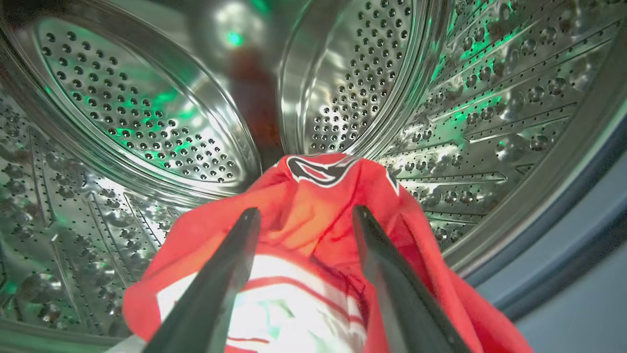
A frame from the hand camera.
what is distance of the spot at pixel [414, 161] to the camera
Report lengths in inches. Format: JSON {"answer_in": 10.9}
